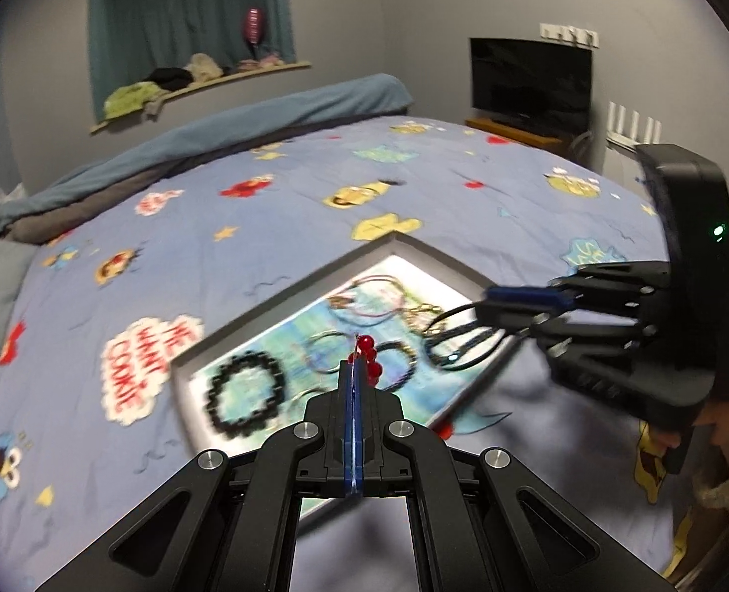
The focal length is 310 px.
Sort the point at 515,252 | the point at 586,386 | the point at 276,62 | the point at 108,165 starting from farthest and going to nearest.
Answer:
the point at 276,62, the point at 108,165, the point at 515,252, the point at 586,386

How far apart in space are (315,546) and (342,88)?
51.25 inches

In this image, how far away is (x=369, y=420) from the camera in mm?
87

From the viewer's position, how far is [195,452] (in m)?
0.188

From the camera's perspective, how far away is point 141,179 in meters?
0.748

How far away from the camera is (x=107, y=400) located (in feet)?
0.772

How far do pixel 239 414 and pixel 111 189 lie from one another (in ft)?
3.101

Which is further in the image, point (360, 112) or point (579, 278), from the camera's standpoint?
point (360, 112)

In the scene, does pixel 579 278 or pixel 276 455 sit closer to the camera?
pixel 276 455

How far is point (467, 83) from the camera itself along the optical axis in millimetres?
1453

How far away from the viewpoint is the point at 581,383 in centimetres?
10.6

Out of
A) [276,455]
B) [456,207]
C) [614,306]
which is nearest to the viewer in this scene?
[276,455]

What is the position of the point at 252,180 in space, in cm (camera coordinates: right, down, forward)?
(-26.9, -27.9, 66.8)

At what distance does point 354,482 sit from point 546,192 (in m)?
0.609

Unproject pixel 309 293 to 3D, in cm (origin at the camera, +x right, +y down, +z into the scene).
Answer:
(-5.9, -0.3, 32.2)

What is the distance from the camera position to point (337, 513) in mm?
174

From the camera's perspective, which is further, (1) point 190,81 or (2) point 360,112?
(1) point 190,81

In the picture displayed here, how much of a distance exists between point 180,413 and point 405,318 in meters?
0.229

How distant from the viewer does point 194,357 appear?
0.263 metres

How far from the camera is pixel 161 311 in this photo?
344mm

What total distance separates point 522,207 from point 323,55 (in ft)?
7.122

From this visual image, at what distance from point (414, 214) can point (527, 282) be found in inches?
8.12

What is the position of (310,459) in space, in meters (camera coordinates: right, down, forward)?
(-0.014, 0.043, 0.072)
